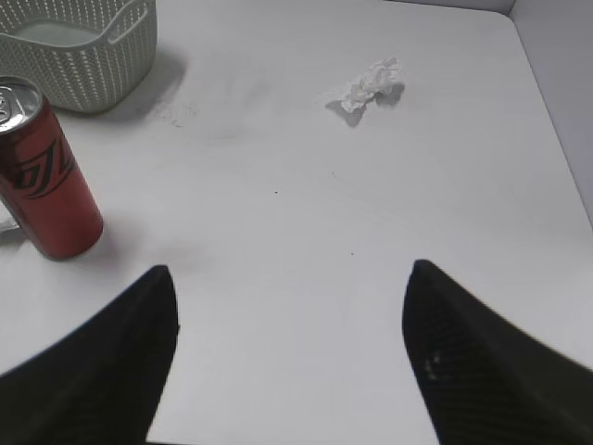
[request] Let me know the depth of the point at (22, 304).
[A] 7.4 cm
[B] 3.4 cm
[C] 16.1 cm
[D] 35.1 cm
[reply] D
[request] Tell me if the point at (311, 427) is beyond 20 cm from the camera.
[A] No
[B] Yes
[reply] B
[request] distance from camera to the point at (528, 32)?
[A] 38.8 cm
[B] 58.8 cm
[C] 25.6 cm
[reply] B
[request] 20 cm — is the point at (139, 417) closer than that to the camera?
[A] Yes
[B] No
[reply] A
